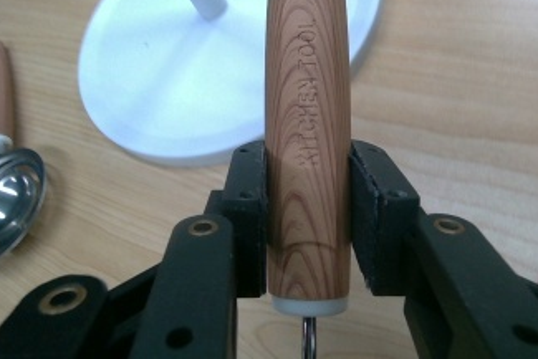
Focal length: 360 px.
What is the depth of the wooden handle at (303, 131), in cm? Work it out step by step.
Real size: about 2.2 cm
Edges: (265, 131), (350, 131)
Size in pixels = 350 - 265 = 85 px
Depth = focal length * real size / size in pixels = 360 * 2.2 / 85 = 9.3 cm
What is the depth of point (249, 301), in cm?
16.2
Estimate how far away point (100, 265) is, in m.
0.193
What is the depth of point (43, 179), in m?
0.213
